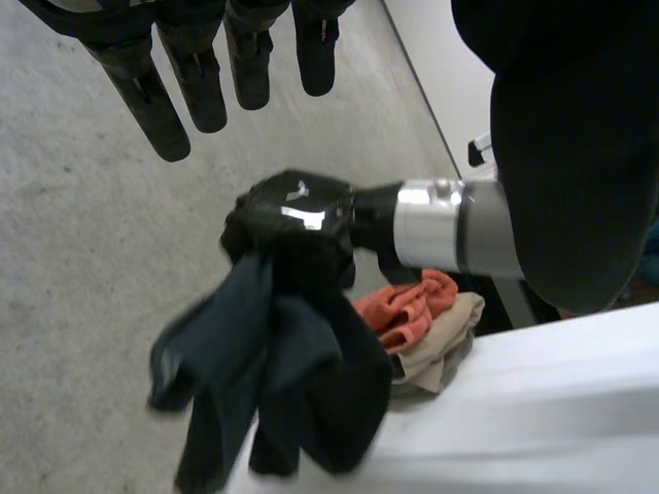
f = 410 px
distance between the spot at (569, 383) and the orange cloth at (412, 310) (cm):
21
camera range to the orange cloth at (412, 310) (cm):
58
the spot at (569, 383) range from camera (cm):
50
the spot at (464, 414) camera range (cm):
54
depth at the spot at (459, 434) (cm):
50
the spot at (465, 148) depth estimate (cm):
256
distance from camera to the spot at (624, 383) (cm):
46
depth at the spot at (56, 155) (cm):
70
